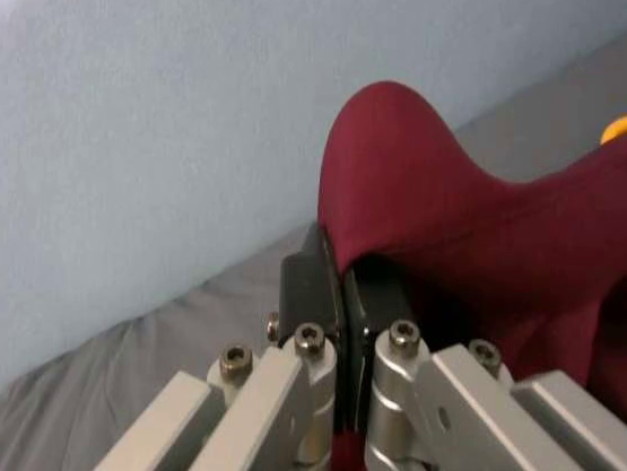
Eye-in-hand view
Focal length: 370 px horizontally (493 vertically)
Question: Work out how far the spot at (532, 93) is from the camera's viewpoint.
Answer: Roughly 49.4 cm

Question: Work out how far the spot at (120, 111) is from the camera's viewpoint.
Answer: Roughly 43.7 cm

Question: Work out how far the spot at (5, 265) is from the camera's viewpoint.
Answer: Roughly 50.4 cm

